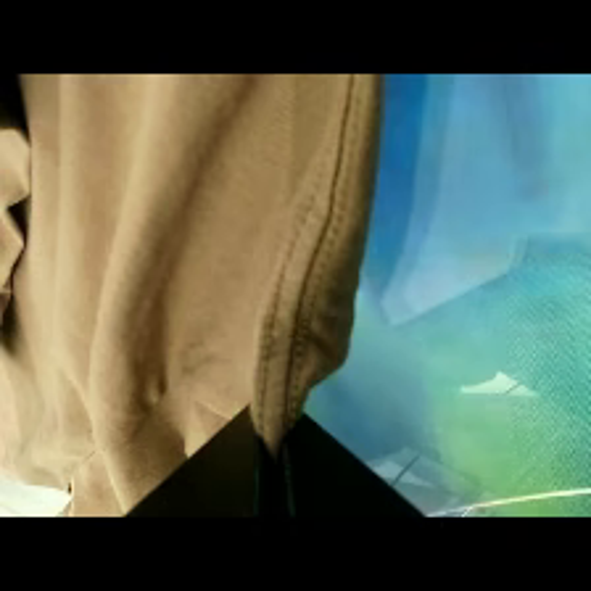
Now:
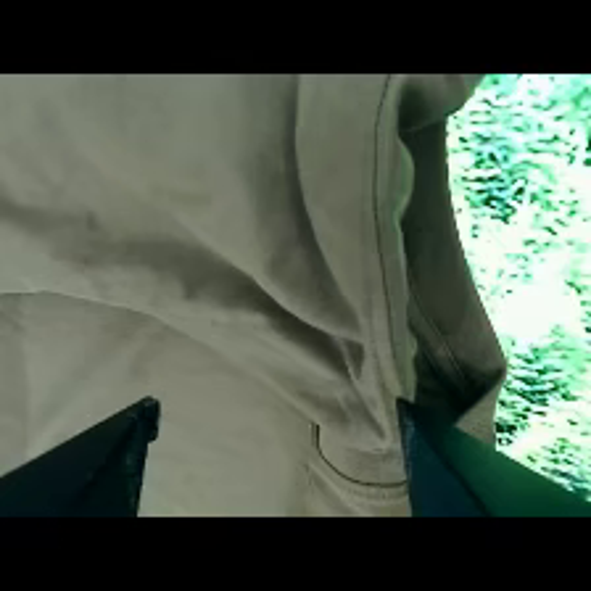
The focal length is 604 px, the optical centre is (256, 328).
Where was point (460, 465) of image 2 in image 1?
on the gripper
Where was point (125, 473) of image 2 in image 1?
on the gripper
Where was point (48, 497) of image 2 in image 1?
on the gripper
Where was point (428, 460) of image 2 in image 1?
on the gripper
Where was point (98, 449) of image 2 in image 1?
on the gripper
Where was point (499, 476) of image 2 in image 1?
on the gripper
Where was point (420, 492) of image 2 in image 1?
on the gripper
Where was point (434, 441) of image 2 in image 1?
on the gripper
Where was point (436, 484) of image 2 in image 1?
on the gripper
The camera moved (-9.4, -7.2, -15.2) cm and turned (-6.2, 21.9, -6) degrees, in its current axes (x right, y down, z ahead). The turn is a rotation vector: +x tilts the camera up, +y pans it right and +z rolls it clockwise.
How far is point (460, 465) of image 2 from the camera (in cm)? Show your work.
Match in image 1: it moves with the camera, so can't triangulate
Estimated depth ≈ 14.8 cm
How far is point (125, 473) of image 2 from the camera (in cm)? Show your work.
Match in image 1: it moves with the camera, so can't triangulate
Estimated depth ≈ 17.1 cm
